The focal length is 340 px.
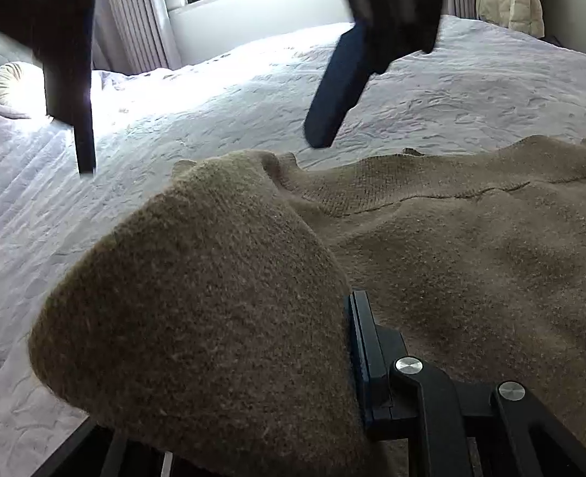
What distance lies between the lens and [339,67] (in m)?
0.143

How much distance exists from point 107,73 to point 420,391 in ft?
5.663

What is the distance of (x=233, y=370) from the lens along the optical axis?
0.068 meters

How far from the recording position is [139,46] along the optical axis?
1.720m

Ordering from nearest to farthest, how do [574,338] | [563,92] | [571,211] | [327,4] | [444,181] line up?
[574,338]
[571,211]
[444,181]
[563,92]
[327,4]

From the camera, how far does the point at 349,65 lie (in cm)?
13.9

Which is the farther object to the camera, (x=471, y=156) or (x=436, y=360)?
(x=471, y=156)

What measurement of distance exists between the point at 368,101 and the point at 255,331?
0.433 meters

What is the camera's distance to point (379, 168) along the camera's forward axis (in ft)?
0.950

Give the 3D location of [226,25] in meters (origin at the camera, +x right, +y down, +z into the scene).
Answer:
(-0.427, -1.260, 1.716)

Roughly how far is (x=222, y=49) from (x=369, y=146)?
1.874 metres

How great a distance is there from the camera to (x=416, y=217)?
0.681 ft

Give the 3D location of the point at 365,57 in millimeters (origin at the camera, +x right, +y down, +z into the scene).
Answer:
(31, -80, 133)

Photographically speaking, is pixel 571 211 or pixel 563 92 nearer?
pixel 571 211

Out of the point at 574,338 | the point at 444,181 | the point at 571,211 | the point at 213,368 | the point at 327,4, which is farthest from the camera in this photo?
the point at 327,4

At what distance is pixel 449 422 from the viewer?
59mm

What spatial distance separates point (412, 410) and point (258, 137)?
42.0 centimetres

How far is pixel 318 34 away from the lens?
114.8cm

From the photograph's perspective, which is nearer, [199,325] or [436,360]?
[199,325]

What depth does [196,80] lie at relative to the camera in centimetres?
99.9

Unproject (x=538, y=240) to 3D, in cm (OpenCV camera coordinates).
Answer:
(14.1, 0.3, 15.8)

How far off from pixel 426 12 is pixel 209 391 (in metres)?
0.163

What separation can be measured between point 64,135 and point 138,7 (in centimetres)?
128.8
